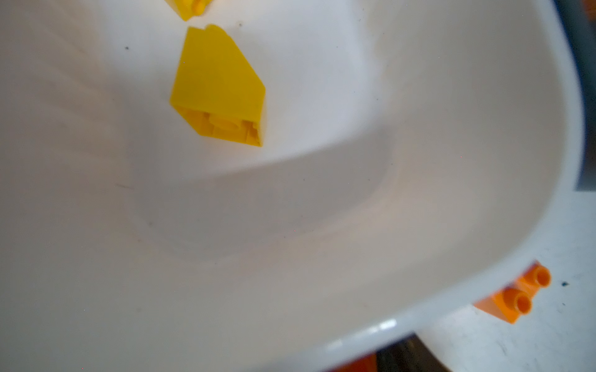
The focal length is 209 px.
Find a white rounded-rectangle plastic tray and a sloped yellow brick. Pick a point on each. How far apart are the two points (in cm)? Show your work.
White rounded-rectangle plastic tray: pixel (322, 225), depth ≈ 10.3 cm
Sloped yellow brick: pixel (219, 84), depth ≈ 7.4 cm
Difference in the image plane ≈ 6.6 cm
Depth difference = 10.3 − 7.4 = 2.9 cm
Straight-line distance = √(difference in the image plane² + depth difference²) = √(6.6² + 2.9²) = 7.2 cm
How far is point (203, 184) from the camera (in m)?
0.098
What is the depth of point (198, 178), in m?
0.098
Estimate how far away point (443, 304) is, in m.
0.044
